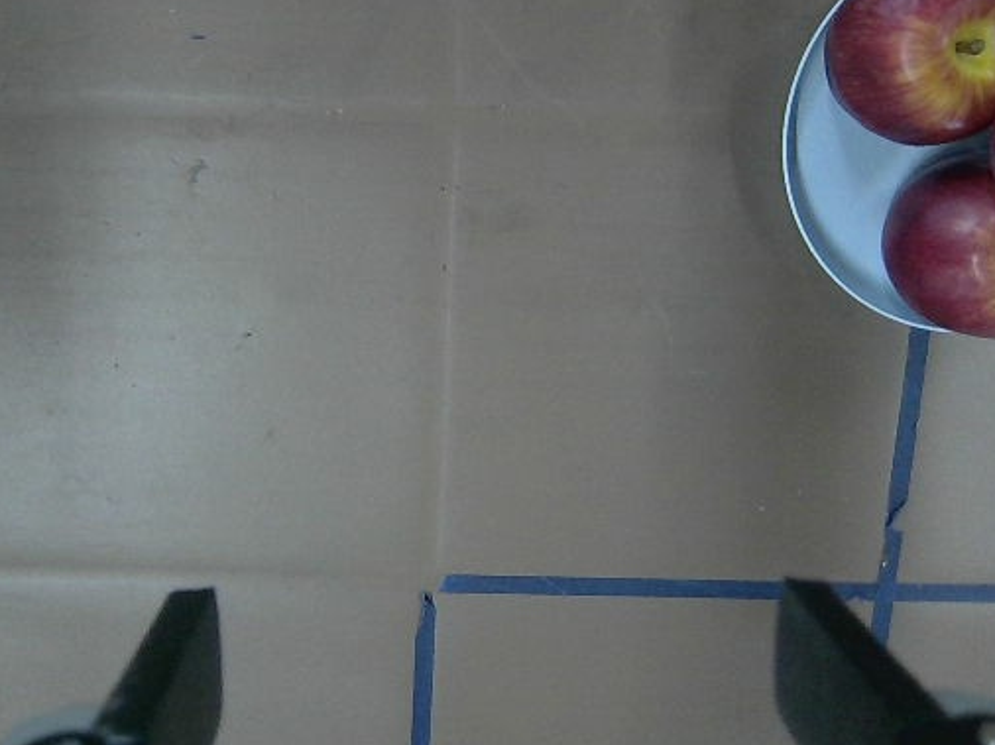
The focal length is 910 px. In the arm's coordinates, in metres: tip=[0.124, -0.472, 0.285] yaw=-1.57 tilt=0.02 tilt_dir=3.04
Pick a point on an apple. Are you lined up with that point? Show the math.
Apple: at (938, 30)
Going straight down, the gripper lands at: (453, 330)
Error right in the picture ≈ 0.190 m
Error up in the picture ≈ 0.129 m
Picture right, in the arm's axes = (cos(yaw), sin(yaw)) = (cos(-1.57), sin(-1.57)) = (0.001, -1.000)
Picture up, in the arm's axes = (-sin(yaw), cos(yaw)) = (1.000, 0.001)
Move = error right × picture right + error up × picture up = 0.190 × (0.001, -1.000) + 0.129 × (1.000, 0.001) = (0.129, -0.190) m
New position = tip + move = (0.124, -0.472) + (0.129, -0.190) = (0.253, -0.662) m
Length of the move = √(0.129² + (-0.190)²) = 0.230 m
Lined up (within 0.02 m)? 0.230 ≥ 0.02, so no
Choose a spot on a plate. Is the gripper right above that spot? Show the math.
Plate: at (846, 173)
Going straight down, the gripper lands at: (453, 330)
Error right in the picture ≈ 0.186 m
Error up in the picture ≈ 0.073 m
Picture right, in the arm's axes = (cos(yaw), sin(yaw)) = (cos(-1.57), sin(-1.57)) = (0.001, -1.000)
Picture up, in the arm's axes = (-sin(yaw), cos(yaw)) = (1.000, 0.001)
Move = error right × picture right + error up × picture up = 0.186 × (0.001, -1.000) + 0.073 × (1.000, 0.001) = (0.073, -0.186) m
New position = tip + move = (0.124, -0.472) + (0.073, -0.186) = (0.197, -0.658) m
Length of the move = √(0.073² + (-0.186)²) = 0.200 m
Lined up (within 0.02 m)? 0.200 ≥ 0.02, so no
